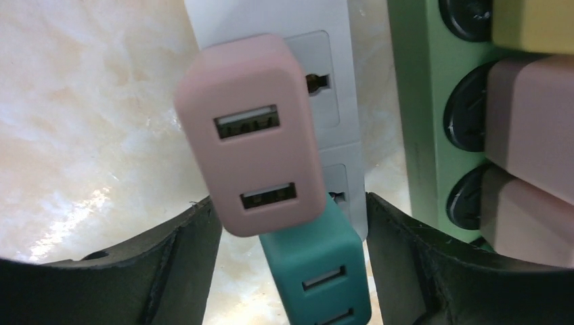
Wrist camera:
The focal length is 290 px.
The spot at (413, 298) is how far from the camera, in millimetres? approximately 88 millimetres
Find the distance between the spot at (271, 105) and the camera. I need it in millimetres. approximately 62 millimetres
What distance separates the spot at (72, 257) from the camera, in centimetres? approximately 15.8 centimetres
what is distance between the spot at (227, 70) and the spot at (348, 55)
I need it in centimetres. approximately 4.4 centimetres
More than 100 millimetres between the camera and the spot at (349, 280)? no
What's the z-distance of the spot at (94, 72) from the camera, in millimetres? approximately 119 millimetres
